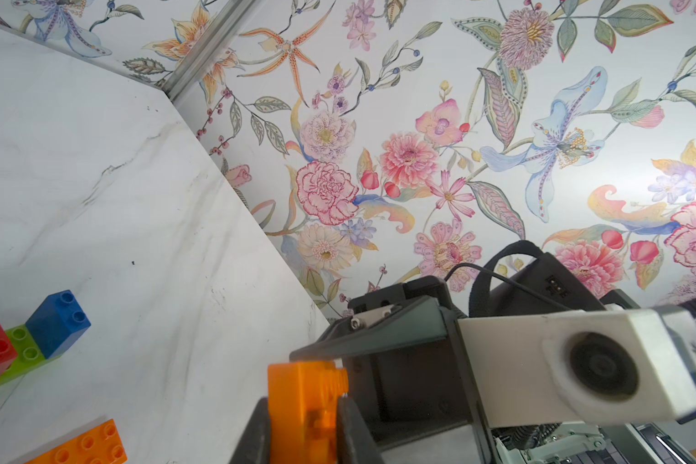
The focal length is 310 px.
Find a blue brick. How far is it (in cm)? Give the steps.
Pixel: (56, 324)
Endpoints: (33, 338), (81, 308)
Apparent size = √((81 - 33)² + (338 - 308)²) = 57 px
Actual size ≈ 4.4 cm
Distance from the camera = focal length × actual size / apparent size = 310 × 4.4 / 57 = 23.9 cm
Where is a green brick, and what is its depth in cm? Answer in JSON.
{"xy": [29, 360], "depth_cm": 21.8}
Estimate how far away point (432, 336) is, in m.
0.14
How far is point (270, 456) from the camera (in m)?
0.08
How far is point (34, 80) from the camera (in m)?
0.40
